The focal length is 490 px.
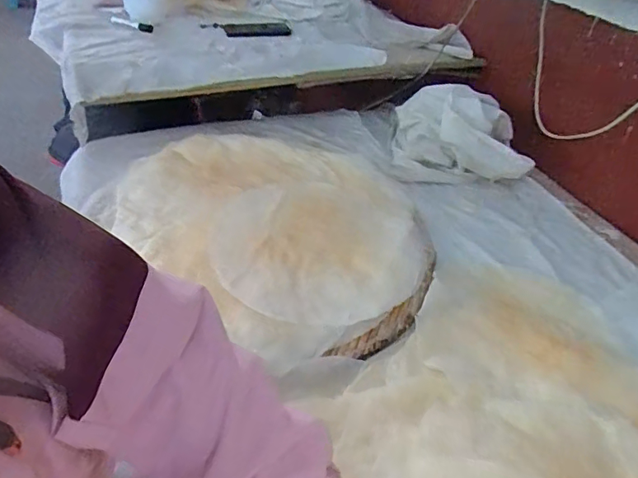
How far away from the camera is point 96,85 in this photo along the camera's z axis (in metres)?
0.975

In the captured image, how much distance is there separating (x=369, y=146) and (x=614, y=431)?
2.557ft

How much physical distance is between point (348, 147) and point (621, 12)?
1.966 ft

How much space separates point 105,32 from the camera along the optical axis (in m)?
1.169

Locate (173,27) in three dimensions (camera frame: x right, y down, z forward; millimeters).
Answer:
(-380, -553, 1271)

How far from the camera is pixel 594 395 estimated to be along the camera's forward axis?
2.179ft

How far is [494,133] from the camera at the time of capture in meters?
1.058

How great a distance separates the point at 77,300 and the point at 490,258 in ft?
2.590

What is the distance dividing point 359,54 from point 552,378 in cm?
82.0

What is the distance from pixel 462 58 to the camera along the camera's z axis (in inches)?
49.57

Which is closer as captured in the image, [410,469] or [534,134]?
[410,469]

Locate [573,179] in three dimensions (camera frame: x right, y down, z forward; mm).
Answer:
(561, -132, 1072)

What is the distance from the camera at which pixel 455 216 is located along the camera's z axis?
1.013 metres

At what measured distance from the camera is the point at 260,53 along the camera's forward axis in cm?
110.1

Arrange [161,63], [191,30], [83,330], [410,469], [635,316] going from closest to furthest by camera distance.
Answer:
[83,330] → [410,469] → [635,316] → [161,63] → [191,30]

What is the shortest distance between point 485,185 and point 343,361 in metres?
0.592

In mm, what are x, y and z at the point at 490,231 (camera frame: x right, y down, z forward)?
(350, -14, 991)

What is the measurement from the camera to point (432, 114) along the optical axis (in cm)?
106.6

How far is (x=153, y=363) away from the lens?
30.2 cm

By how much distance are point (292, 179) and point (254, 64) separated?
0.306 metres

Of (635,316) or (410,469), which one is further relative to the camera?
(635,316)

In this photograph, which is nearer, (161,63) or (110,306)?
(110,306)

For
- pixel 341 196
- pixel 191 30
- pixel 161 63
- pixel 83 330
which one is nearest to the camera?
pixel 83 330
